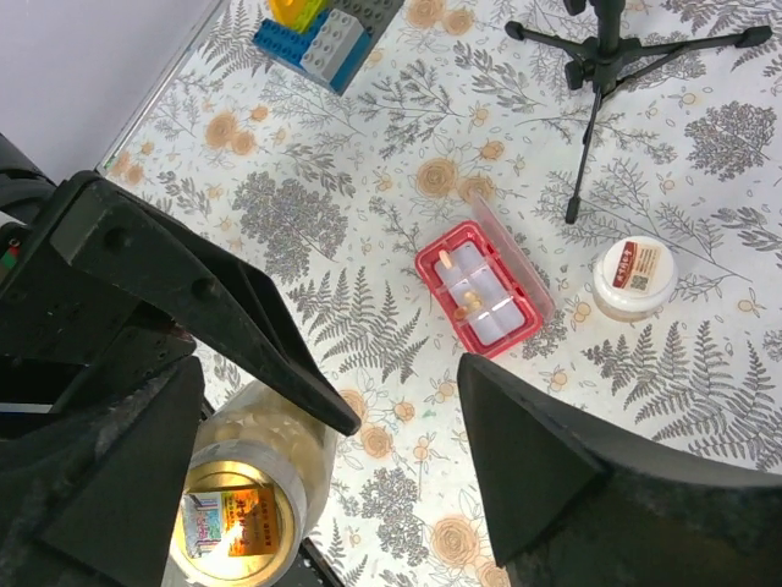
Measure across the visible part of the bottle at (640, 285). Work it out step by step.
Actual size ≈ 4.8 cm
Edges: (607, 251), (660, 305)
Apparent size = sqrt((660 - 607)^2 + (305 - 251)^2) = 76 px
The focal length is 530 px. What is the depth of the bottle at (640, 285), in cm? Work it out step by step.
Distance = focal length * actual size / apparent size = 530 * 4.8 / 76 = 33.5 cm
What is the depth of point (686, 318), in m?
0.40
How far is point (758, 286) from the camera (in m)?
0.38
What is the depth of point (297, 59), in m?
0.55
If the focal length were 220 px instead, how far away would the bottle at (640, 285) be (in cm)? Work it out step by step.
Distance = focal length * actual size / apparent size = 220 * 4.8 / 76 = 13.9 cm
